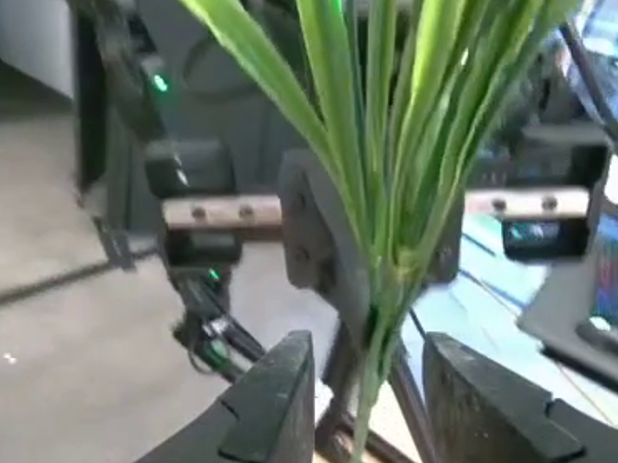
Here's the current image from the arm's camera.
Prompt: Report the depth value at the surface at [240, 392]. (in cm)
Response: Looking through the camera, the surface at [240, 392] is about 7.6 cm away.

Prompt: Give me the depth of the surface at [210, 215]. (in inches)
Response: Along the camera's viewing axis, the surface at [210, 215] is 8.7 in out.

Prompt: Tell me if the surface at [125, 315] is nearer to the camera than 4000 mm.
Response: yes

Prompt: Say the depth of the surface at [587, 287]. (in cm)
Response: The surface at [587, 287] is at a depth of 110.8 cm.

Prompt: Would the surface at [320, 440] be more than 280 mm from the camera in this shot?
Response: yes

